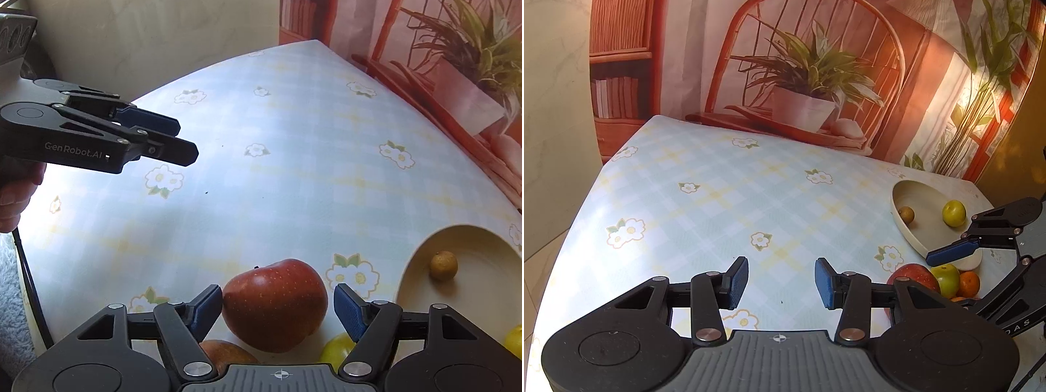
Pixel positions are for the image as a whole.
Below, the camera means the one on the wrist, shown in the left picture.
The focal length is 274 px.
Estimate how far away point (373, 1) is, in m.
0.36
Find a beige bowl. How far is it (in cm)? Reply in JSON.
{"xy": [484, 284], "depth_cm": 20.9}
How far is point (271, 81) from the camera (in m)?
0.35
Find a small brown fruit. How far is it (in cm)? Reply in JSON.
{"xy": [444, 265], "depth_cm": 19.8}
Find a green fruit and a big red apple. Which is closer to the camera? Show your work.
Green fruit: at (336, 350), depth ≈ 14.7 cm
Big red apple: at (277, 302), depth ≈ 12.3 cm
Depths: 12.3 < 14.7
Closer to the camera: big red apple
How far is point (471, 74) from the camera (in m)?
0.30
